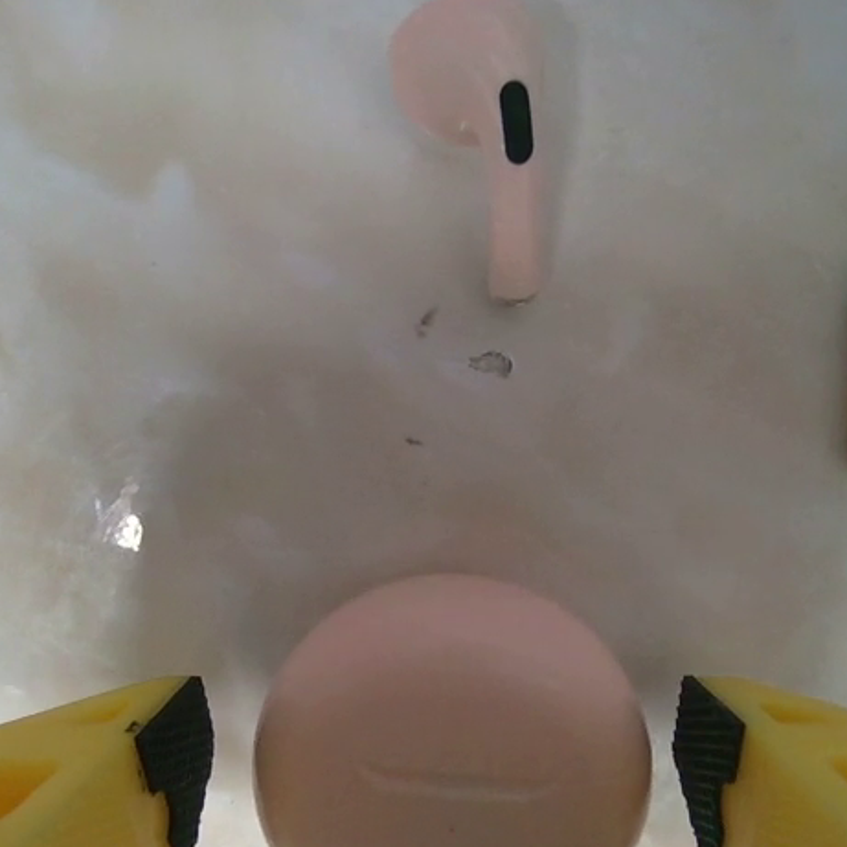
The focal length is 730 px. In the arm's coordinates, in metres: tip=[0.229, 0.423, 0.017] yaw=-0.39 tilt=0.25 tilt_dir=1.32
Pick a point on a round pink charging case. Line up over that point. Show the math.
Round pink charging case: at (452, 726)
Where the gripper would land: (446, 712)
Offset right in the image ≈ 0.001 m
Offset up in the image ≈ 0.006 m
Image right, in the arm's axes = (cos(yaw), sin(yaw)) = (cos(-0.39), sin(-0.39)) = (0.925, -0.380)
Image up, in the arm's axes = (-sin(yaw), cos(yaw)) = (0.380, 0.925)
Move = offset right · image right + offset up · image up = 0.001 · (0.925, -0.380) + 0.006 · (0.380, 0.925) = (0.003, 0.005) m
Target = tip + move = (0.229, 0.423) + (0.003, 0.005) = (0.232, 0.428) m
Length of the move = √(0.003² + 0.005²) = 0.006 m
Lined up before the move (within 0.02 m)? 0.006 < 0.02, so yes
